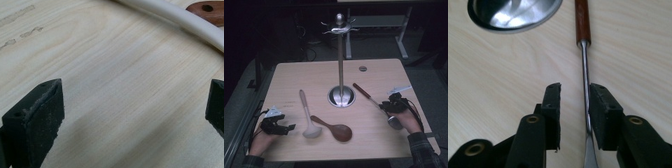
A straight line from the point at (93,90) to the pale ladle at (202,26) would be 3.8 inches long.
By my estimate, the point at (93,90) is 5.2 inches from the camera.
The pale ladle at (202,26) lies at roughly 5.5 inches from the camera.
The distance from the camera to the point at (72,10) exceeds that to the point at (135,63) by 0.8 inches.
The distance between the camera and the point at (24,123) comes out to 2.5 inches.
The photo places the point at (122,64) at a depth of 5.5 inches.
The distance from the point at (176,106) to the point at (24,123) is 3.9 inches.
